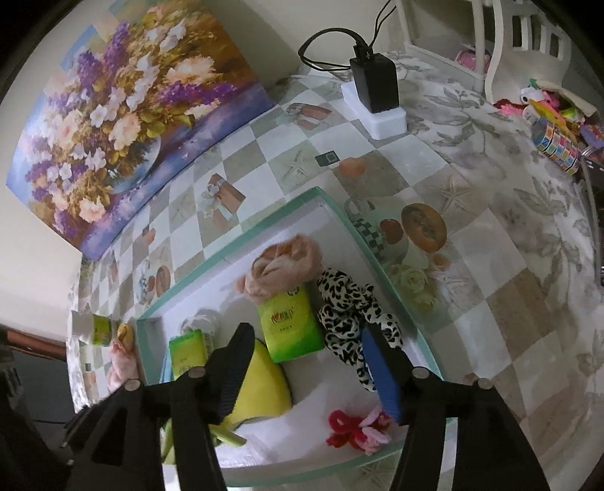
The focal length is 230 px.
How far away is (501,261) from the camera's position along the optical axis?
15.5 centimetres

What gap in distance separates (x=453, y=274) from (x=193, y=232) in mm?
315

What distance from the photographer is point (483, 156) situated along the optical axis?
0.617 feet

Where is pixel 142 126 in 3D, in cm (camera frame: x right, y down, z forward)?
(-28.6, -24.4, 27.5)

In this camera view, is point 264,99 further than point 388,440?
Yes

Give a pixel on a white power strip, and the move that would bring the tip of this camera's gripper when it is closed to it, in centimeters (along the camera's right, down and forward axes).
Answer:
(388,124), offset (9.5, -20.1, 9.1)

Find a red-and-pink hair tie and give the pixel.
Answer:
(355, 426)

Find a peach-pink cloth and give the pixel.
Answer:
[281, 268]

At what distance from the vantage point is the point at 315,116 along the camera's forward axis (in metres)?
0.28

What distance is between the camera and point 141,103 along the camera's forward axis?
0.24 m

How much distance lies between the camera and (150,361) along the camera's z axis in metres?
0.23

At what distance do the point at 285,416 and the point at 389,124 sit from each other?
0.33m

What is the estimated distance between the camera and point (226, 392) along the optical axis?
72mm

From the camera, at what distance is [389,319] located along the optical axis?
152 mm

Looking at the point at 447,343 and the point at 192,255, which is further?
the point at 192,255

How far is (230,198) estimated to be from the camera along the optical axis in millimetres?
285

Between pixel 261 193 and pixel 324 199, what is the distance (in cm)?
9.4

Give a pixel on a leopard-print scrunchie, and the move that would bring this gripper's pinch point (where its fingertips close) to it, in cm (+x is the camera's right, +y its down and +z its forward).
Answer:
(351, 306), offset (3.1, -0.8, 3.1)

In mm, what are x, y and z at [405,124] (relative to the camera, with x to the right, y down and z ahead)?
(119, -170, 222)

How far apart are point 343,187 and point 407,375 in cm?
20.5
